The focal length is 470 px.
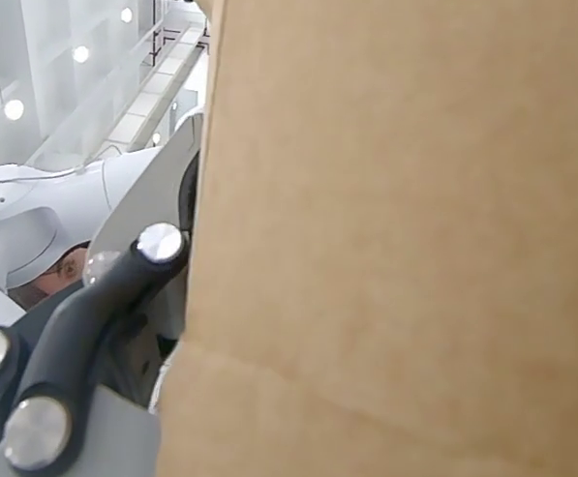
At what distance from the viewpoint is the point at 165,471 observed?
6.3 cm

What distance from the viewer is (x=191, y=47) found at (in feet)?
21.772

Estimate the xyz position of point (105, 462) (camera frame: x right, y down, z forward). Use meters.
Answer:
(-0.023, 0.027, 0.062)

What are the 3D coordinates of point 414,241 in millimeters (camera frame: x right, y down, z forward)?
(15, 0, 60)

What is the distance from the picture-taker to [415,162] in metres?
0.058

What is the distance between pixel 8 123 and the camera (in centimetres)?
471.9

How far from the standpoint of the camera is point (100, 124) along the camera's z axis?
608.4cm

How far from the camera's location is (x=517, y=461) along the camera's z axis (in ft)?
0.191

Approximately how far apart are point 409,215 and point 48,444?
52 mm

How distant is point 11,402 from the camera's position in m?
0.068

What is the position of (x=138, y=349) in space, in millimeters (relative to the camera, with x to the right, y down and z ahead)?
(-25, 18, 80)

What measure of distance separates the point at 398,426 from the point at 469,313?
0.051 ft

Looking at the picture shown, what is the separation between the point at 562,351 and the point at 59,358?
0.207 ft

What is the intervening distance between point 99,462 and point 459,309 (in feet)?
0.155

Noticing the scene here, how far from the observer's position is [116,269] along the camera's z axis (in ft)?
0.268

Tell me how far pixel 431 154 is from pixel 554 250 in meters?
0.017

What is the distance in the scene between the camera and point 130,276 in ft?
0.263
